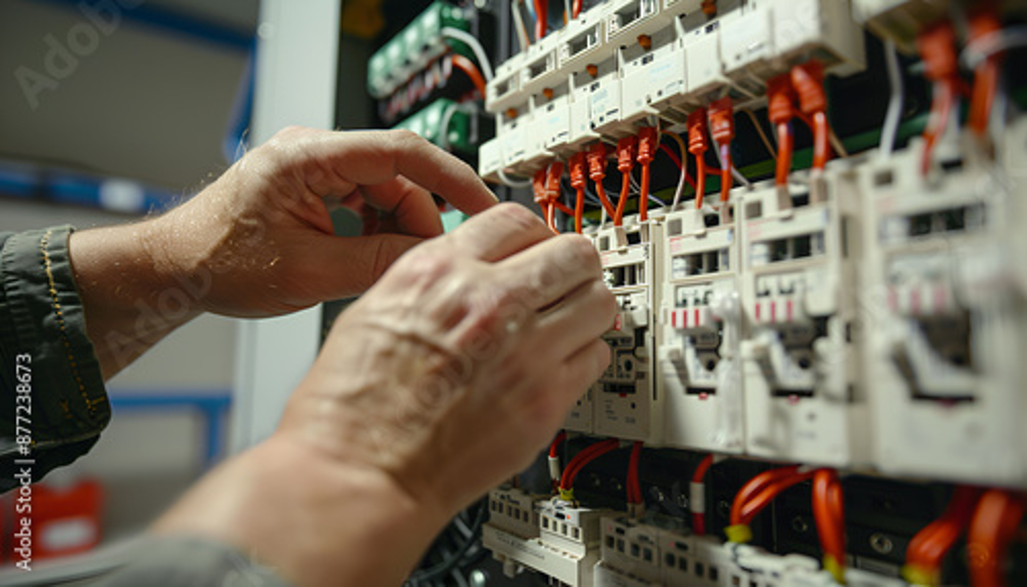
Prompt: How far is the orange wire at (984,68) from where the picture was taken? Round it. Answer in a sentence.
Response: The camera is separated from the orange wire at (984,68) by 0.16 meters.

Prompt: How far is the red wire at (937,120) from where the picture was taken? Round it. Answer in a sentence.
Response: The camera is separated from the red wire at (937,120) by 0.17 meters.

